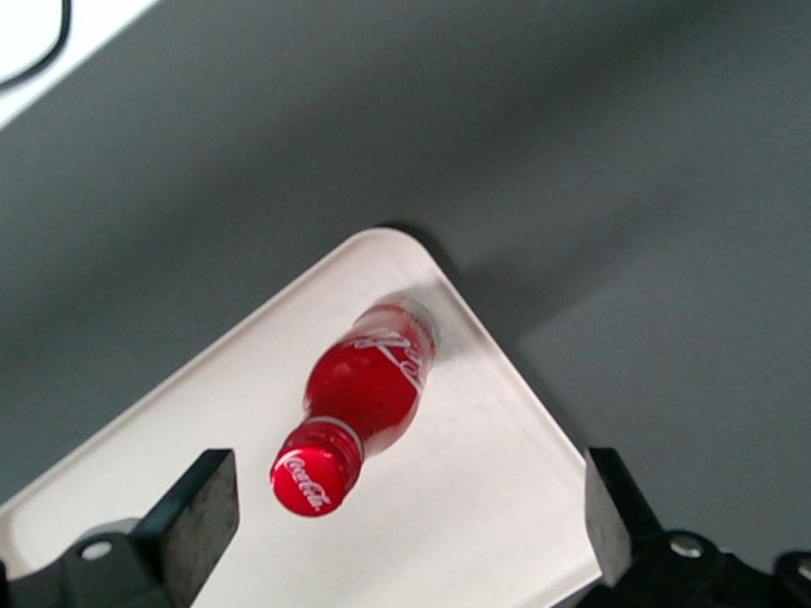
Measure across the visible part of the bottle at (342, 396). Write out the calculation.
True span ≈ 4.7 cm
Opposite edges: (312, 369), (393, 441)
Span in the image = sqrt((393 - 312)^2 + (441 - 369)^2) = 108 px
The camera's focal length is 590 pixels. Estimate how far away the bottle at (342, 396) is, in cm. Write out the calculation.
Distance from the camera = focal length * true span / span in the image = 590 * 4.7 / 108 = 25.7 cm
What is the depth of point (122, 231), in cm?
37.8
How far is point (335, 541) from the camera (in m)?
0.393
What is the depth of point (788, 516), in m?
0.374
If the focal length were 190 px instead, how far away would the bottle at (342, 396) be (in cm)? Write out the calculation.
Distance from the camera = focal length * true span / span in the image = 190 * 4.7 / 108 = 8.3 cm
